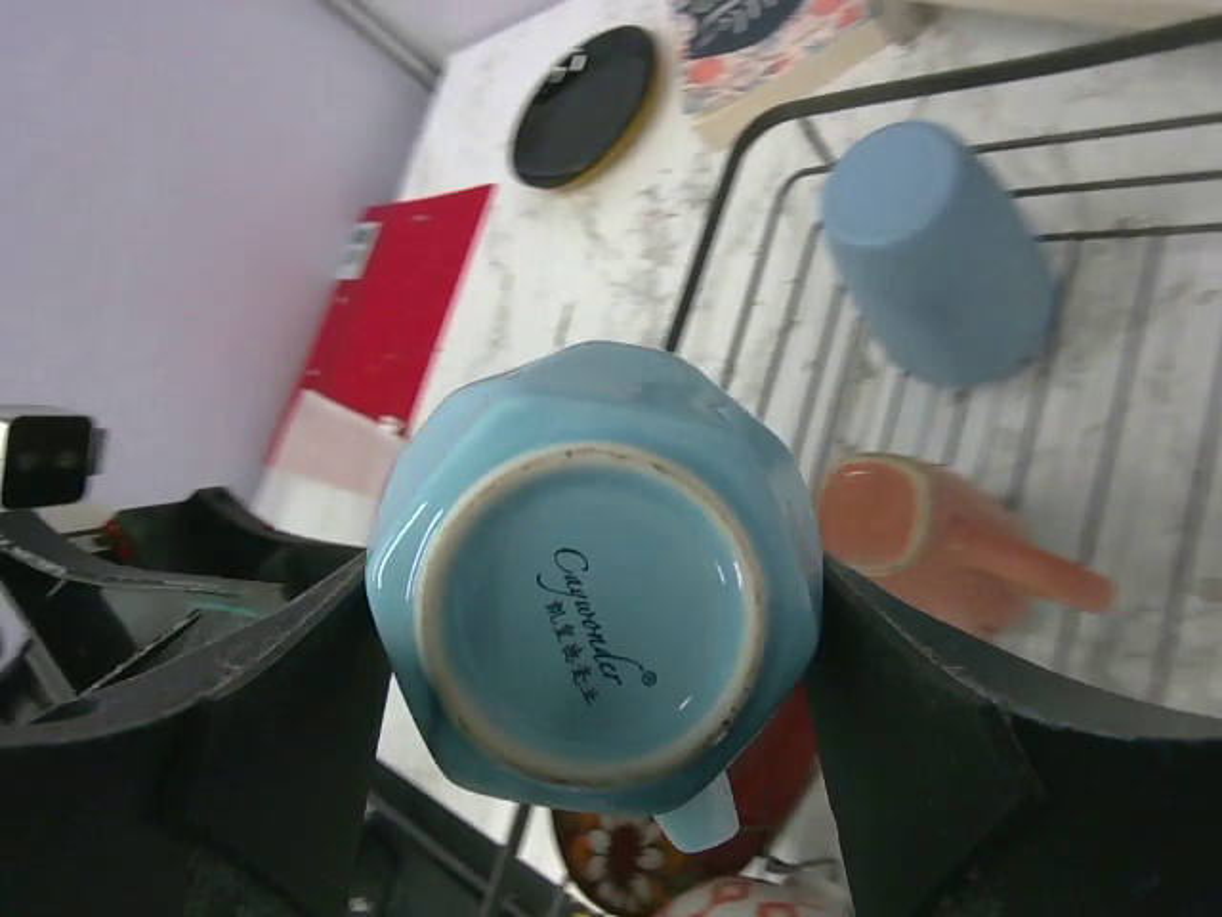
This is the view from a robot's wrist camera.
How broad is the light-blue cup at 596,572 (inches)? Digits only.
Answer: 2.6
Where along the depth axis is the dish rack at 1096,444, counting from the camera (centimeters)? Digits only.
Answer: 31.4
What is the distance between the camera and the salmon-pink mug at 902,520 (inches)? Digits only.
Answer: 9.6
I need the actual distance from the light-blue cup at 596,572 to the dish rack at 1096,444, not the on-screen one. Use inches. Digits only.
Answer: 11.8
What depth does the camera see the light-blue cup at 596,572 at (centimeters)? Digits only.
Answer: 10.1
